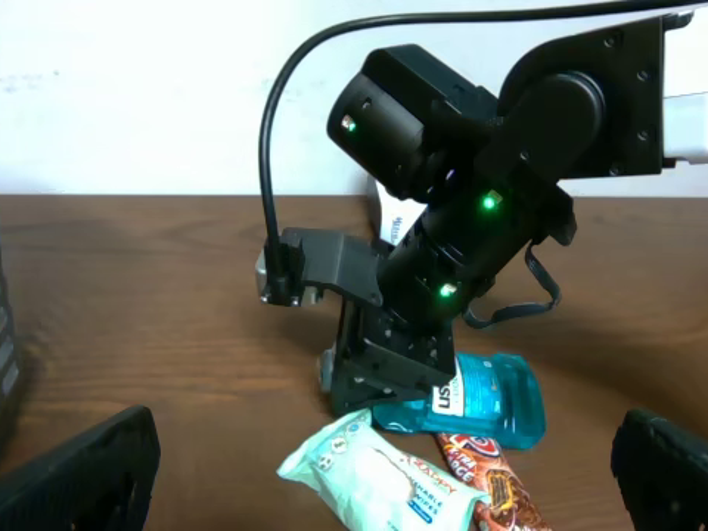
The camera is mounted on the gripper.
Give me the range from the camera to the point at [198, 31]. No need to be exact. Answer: 55 centimeters
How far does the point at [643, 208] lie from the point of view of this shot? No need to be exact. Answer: 79 centimeters
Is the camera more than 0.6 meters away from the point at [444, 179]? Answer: nope
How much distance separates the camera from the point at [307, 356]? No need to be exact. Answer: 43 centimeters
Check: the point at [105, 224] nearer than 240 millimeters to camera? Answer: nope
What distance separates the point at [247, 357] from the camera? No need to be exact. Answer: 42 centimeters
